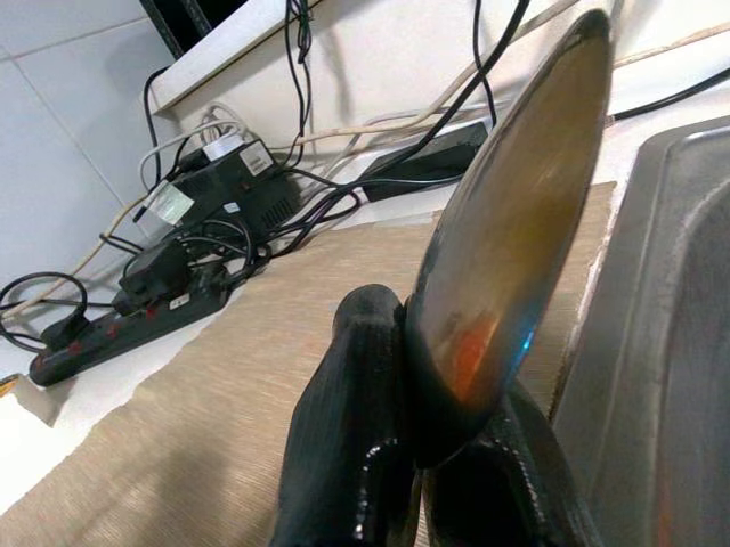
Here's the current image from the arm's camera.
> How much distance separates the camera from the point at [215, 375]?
It's 336 millimeters away.
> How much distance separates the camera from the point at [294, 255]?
It's 470 millimeters away.
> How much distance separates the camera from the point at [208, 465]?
It's 249 millimeters away.
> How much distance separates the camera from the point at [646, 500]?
It's 137 millimeters away.
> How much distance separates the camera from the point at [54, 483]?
It's 318 millimeters away.
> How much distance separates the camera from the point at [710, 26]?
It's 334 millimeters away.
